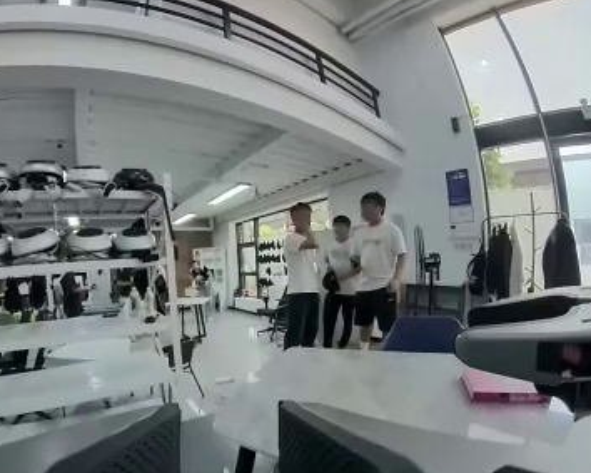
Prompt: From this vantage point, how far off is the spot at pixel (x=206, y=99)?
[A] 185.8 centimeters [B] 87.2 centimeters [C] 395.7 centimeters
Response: [A]

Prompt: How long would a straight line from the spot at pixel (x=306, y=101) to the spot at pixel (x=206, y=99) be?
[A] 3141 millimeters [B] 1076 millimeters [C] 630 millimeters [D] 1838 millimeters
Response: [B]

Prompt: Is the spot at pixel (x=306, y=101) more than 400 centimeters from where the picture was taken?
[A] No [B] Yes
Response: [A]

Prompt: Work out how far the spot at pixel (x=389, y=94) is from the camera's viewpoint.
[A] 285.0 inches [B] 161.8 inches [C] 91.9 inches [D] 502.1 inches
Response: [B]

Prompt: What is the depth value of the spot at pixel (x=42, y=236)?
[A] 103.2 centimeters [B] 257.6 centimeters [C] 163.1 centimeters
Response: [A]

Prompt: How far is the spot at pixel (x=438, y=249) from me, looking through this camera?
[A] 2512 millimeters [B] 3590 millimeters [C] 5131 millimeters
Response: [B]

